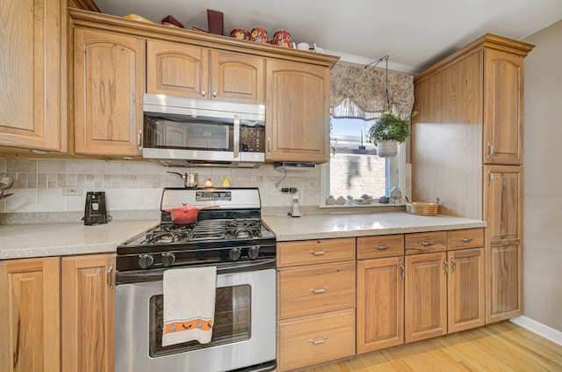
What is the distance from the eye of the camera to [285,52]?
175 centimetres

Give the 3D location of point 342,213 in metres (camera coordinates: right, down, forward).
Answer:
(0.63, 0.28, 2.29)

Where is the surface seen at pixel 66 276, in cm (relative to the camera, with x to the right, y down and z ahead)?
(-108, 45, 111)

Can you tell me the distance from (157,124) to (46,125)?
0.56m

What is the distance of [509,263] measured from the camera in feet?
6.38

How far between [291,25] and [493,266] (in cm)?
267

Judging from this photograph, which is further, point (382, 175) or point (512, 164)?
point (382, 175)

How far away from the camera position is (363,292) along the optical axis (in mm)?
1547

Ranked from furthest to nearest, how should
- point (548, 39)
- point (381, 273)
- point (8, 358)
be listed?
point (548, 39) > point (381, 273) > point (8, 358)

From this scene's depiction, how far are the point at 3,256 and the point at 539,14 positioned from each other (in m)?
3.81

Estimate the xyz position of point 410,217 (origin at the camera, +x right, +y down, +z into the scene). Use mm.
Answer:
(1215, 297, 2072)

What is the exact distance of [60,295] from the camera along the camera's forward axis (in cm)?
110

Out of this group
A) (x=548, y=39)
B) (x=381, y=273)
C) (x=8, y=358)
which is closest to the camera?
(x=8, y=358)

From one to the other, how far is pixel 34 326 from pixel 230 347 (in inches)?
38.0

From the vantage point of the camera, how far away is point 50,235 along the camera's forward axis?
1293mm

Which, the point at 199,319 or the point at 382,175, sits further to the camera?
the point at 382,175

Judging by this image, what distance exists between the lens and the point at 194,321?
120cm

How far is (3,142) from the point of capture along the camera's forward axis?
1104mm

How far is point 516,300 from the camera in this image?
196 cm

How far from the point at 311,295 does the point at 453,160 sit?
1.87 m

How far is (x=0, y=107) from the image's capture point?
1.11 metres

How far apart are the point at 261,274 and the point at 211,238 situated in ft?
1.22

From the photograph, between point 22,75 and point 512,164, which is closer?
point 22,75
